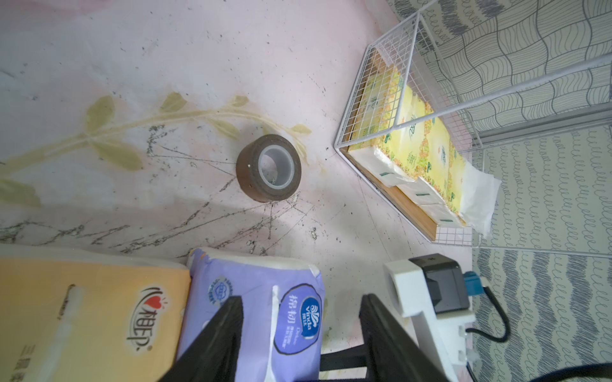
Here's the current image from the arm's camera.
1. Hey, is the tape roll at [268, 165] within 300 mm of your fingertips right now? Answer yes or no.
yes
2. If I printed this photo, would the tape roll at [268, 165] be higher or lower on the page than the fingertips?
higher
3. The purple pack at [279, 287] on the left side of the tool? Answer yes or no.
yes
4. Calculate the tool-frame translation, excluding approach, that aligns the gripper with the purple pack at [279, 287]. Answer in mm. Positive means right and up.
[-16, -37]
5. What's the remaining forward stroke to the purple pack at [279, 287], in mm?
40
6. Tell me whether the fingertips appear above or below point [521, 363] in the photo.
above
